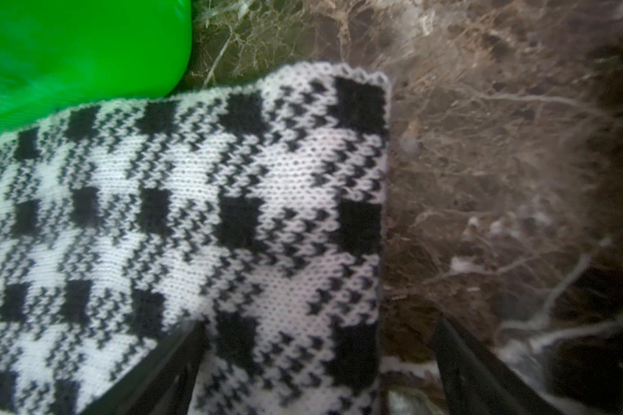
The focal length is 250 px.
gripper lateral delta to the green basket near x=96, y=44: left 10 centimeters
the green basket near x=96, y=44 distance from viewpoint: 11 centimeters
